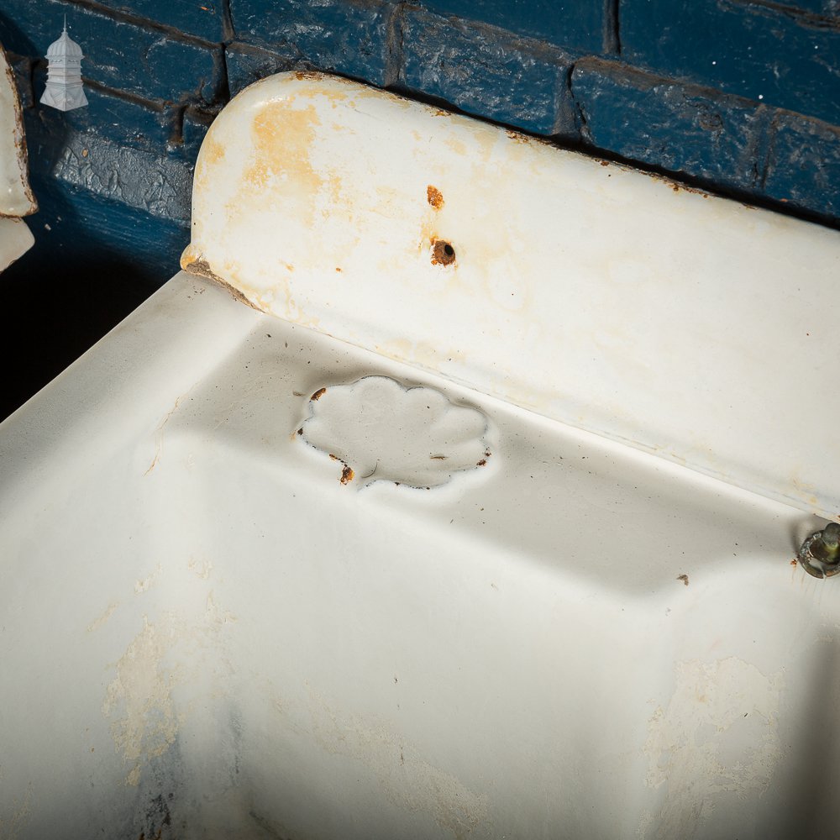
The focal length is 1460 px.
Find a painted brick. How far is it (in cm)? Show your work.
Position in the image: (671, 124)
Opposite edges: (572, 89), (763, 156)
Span in pixels = √((763 - 572)² + (156 - 89)²) = 202 px
Actual span ≈ 20.0 cm
Distance from the camera = focal length × actual span / span in pixels = 1460 × 20.0 / 202 = 144.6 cm
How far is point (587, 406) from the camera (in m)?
1.495
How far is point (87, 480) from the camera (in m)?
1.447
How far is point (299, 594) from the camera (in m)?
1.518
